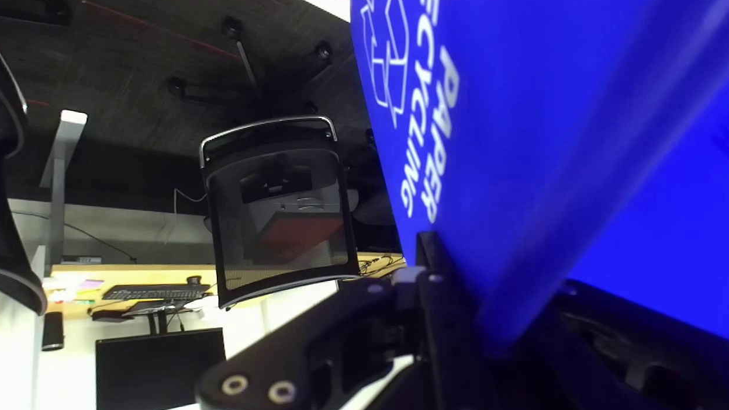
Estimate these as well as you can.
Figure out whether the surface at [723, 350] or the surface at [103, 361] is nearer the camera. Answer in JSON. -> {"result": "surface at [723, 350]"}
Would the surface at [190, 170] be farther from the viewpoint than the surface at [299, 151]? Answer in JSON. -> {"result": true}
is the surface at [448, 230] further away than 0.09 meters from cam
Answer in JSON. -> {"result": true}
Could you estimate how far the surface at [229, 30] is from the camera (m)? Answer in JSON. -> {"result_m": 1.68}
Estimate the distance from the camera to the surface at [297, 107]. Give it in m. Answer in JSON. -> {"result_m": 2.11}
